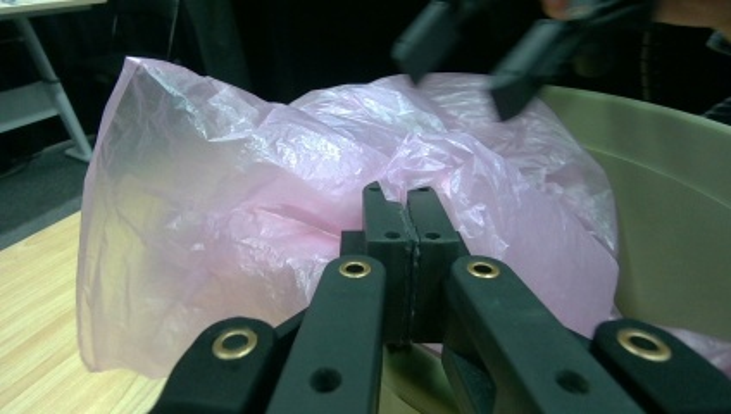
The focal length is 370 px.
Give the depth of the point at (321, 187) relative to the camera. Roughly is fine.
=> 137 mm
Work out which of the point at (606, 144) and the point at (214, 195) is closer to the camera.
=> the point at (214, 195)
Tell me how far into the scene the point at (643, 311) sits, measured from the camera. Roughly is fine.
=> 221 mm
